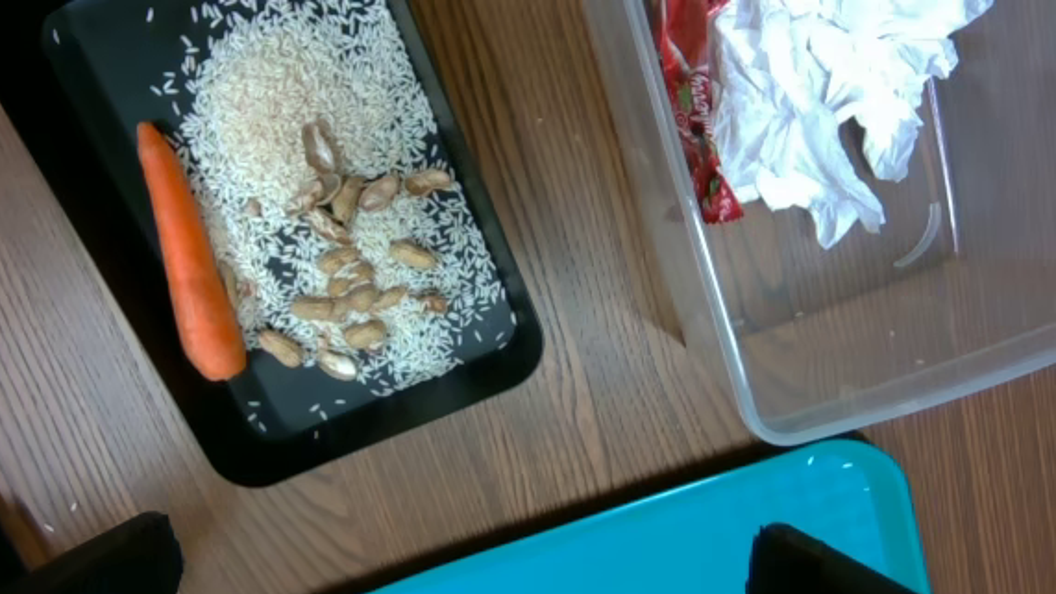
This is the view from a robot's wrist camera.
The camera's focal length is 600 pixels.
**Tell me how far into the scene the black tray at (97, 182) sits, measured from the camera. No need to be exact. Say it as you would aloud.**
thirty-one centimetres

**Give me the depth of the rice at (306, 63). No need to be exact. Say it as you would aloud.**
thirty centimetres

**How far does the carrot at (208, 322) extend at its longest? No need to be exact. Say it as you would aloud.**
thirteen centimetres

**Along the viewing direction, how far away is the carrot at (208, 322)? No need to be exact. Say it as you would aloud.**
thirty-one centimetres

**Width across the carrot at (208, 322), please. No need to be exact. Say it as you would aloud.**
two centimetres

**How far is the red wrapper at (683, 65) from where the picture was taken? No need to be exact. Say it as you would aloud.**
twenty-seven centimetres

